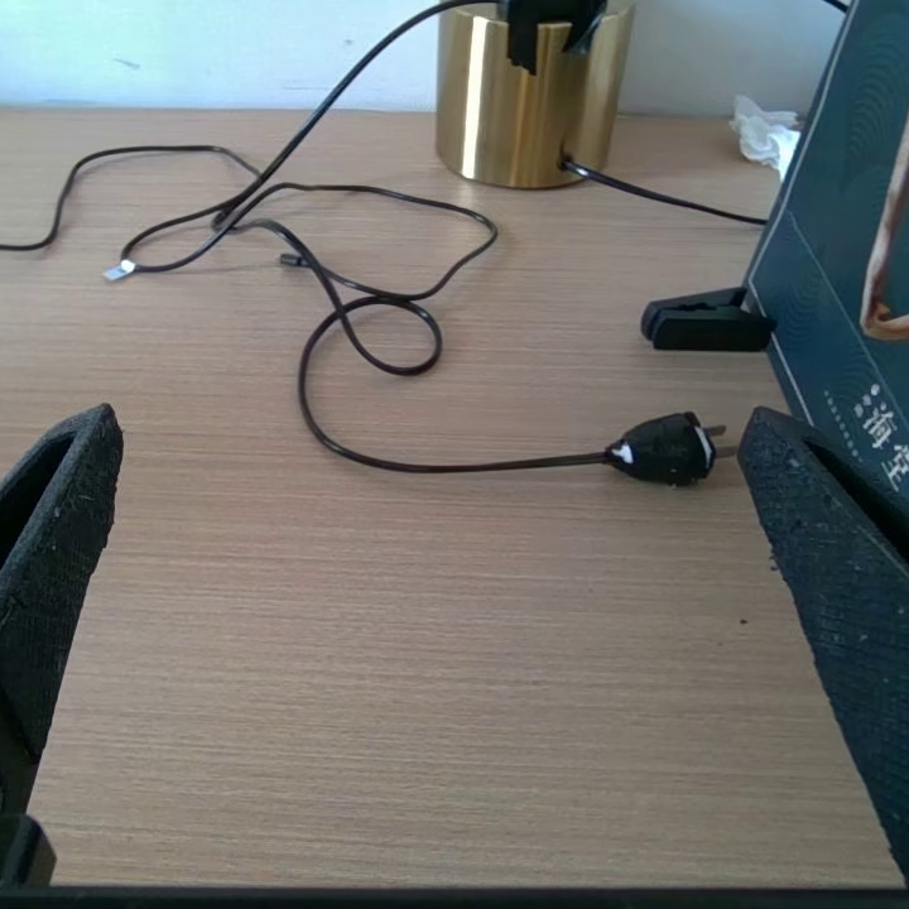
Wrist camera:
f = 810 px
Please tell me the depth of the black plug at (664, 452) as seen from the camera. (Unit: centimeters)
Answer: 34.5 cm.
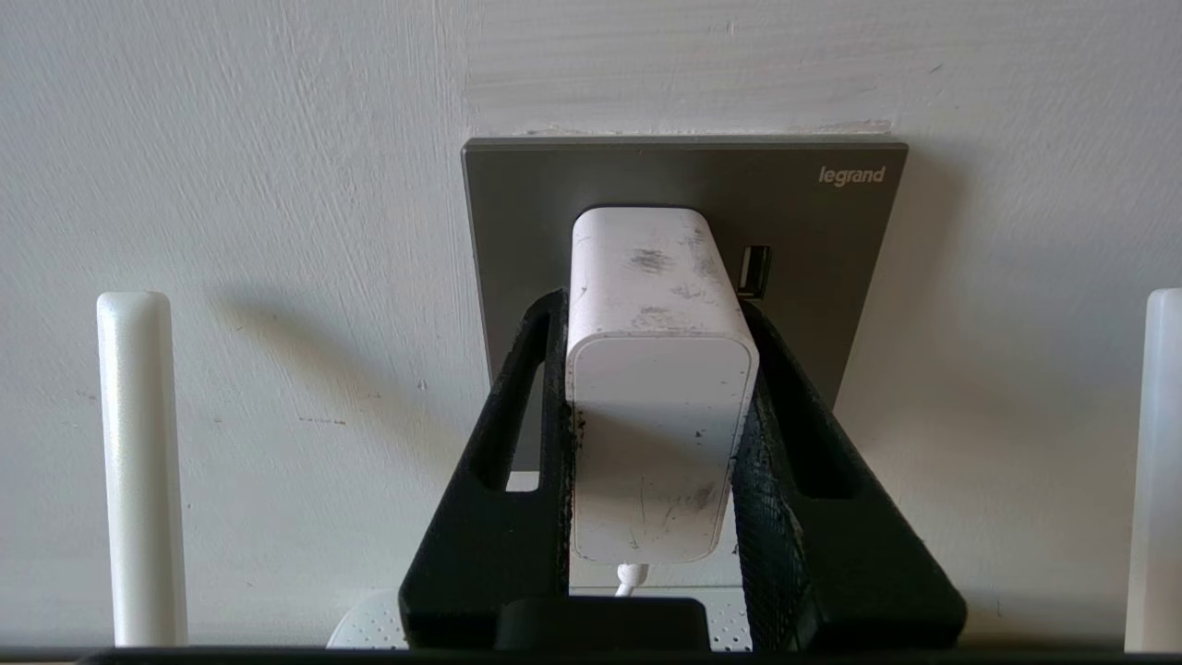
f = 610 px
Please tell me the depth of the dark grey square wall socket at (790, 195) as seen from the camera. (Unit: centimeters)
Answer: 12.1 cm.
